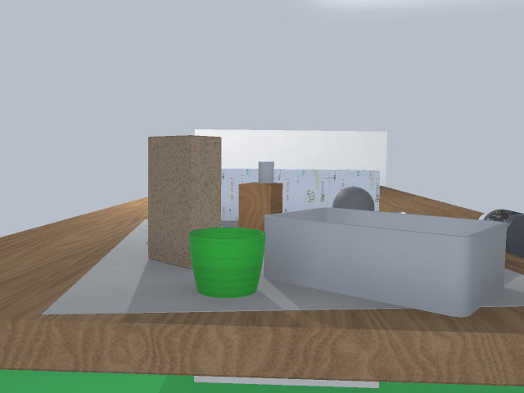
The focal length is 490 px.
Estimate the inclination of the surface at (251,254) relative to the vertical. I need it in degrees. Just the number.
6

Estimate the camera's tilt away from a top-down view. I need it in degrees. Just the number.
86

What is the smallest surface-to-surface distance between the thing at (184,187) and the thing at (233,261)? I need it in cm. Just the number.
4.4

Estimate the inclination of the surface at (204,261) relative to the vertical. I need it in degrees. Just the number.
7

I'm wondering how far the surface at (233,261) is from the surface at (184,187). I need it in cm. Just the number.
11.1

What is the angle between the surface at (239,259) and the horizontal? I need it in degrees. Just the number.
83

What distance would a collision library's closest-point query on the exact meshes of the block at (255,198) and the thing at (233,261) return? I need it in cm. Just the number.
21.0

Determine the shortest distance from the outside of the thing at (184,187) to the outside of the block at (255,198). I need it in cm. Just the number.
12.8

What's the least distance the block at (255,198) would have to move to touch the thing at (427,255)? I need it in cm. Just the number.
13.1

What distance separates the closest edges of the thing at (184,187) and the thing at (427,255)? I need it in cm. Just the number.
5.6

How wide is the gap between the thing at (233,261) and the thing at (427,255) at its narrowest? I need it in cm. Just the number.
1.8

